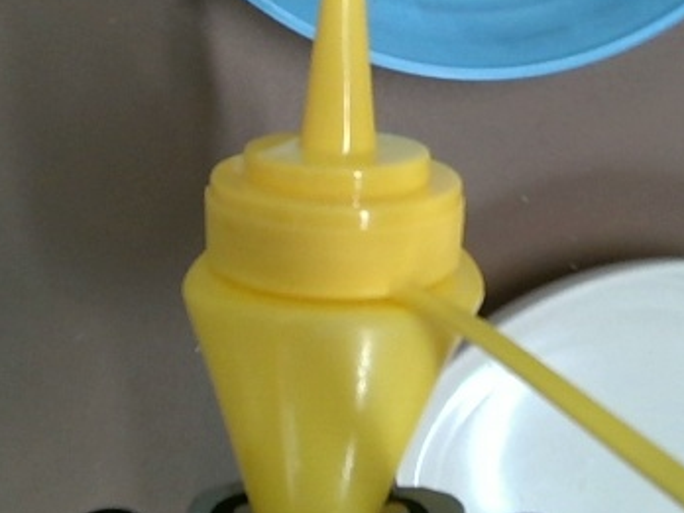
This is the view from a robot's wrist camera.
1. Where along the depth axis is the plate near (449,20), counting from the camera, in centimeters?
19.3
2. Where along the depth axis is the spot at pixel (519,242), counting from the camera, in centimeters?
24.7
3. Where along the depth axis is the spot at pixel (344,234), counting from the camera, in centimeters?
10.4
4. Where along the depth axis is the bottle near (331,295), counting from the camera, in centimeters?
10.5
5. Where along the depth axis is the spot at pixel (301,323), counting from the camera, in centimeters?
10.3
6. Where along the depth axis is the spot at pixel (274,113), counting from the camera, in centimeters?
21.4
